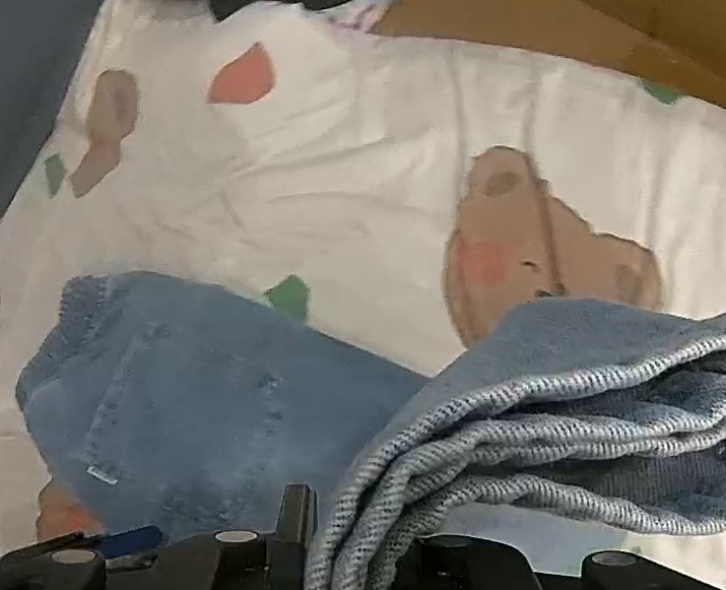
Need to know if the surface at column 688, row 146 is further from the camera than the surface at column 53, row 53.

Nope.

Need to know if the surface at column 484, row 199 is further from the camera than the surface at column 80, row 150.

Nope.

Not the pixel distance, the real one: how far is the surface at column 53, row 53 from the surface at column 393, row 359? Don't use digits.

Fifty-five centimetres.

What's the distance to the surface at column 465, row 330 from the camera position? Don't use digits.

Sixty-one centimetres.

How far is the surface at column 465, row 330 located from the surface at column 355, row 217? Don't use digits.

Fifteen centimetres.

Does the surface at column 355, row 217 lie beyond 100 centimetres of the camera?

Nope.

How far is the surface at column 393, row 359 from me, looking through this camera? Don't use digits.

Sixty-three centimetres.

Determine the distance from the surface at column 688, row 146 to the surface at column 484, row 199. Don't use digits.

Eighteen centimetres.

